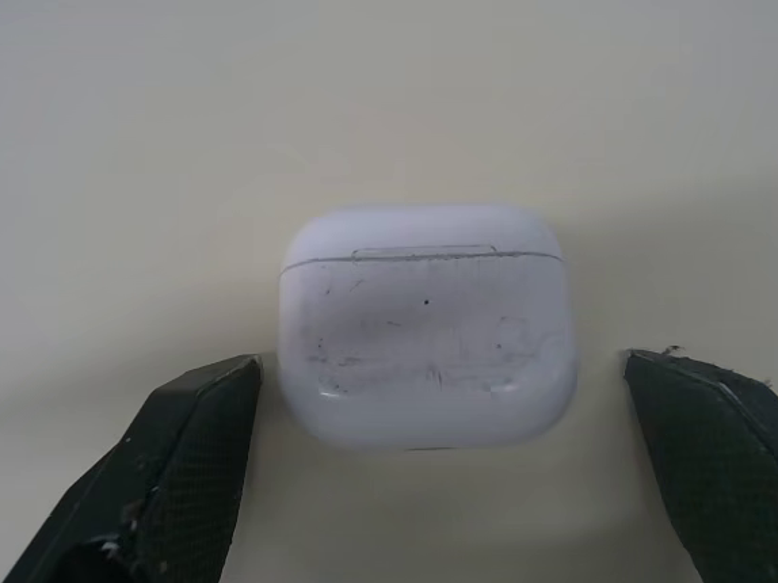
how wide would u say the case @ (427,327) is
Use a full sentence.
The width of the case @ (427,327) is 0.050 m.
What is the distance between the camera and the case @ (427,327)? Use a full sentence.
Seen from the camera, the case @ (427,327) lies at a depth of 0.086 m.
